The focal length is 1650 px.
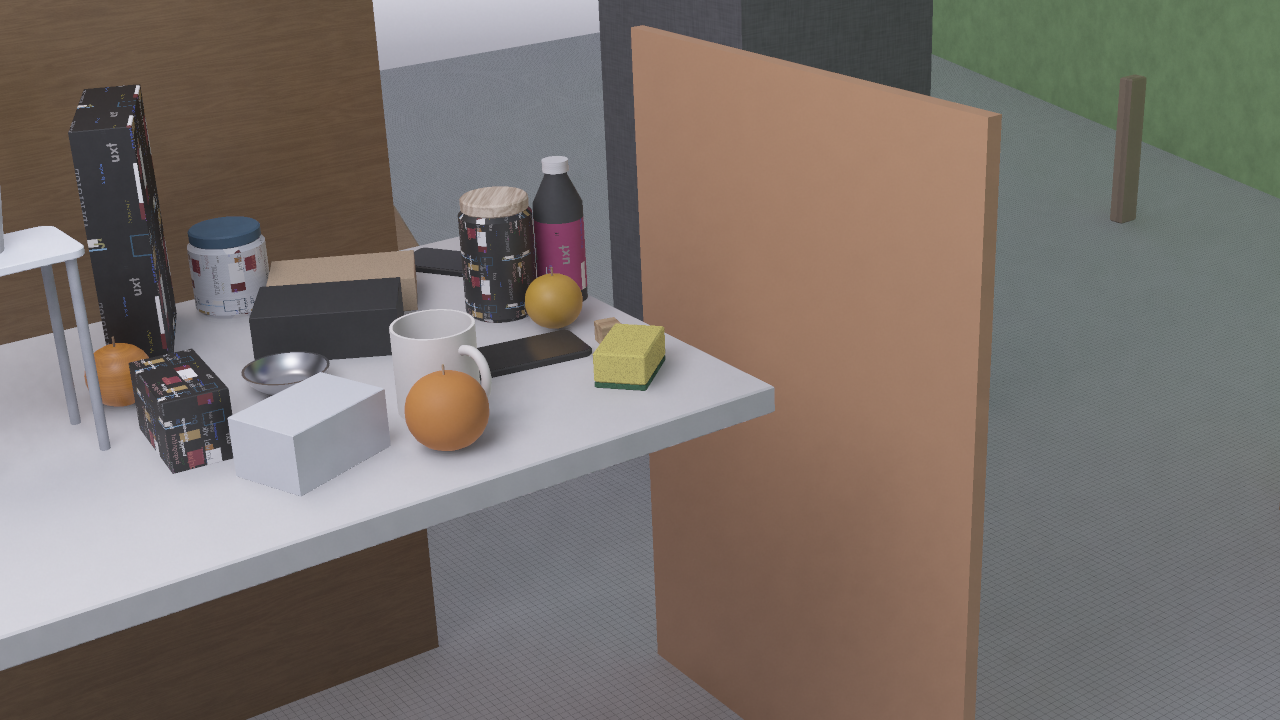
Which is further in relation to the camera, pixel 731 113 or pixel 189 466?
pixel 731 113

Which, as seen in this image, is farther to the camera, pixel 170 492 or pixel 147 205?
pixel 147 205

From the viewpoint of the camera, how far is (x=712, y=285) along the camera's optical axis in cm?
222.1

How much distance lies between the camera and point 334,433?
150.3 centimetres

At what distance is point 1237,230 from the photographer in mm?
4397

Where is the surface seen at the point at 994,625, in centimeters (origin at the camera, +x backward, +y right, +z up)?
(-264.8, 57.1, -42.7)

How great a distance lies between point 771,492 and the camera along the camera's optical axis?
222.6 cm

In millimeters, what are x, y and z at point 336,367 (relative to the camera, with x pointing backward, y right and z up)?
(-1762, -325, -8)

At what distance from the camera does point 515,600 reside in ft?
9.124

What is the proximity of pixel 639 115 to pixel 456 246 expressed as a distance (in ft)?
1.100

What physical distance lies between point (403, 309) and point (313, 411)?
0.383 meters

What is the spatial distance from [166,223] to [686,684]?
3.396ft

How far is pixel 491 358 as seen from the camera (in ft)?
5.727

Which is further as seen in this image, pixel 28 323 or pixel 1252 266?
pixel 1252 266

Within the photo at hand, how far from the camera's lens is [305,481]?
58.39 inches

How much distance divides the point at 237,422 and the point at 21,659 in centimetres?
29.5

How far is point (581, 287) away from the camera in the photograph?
1908mm
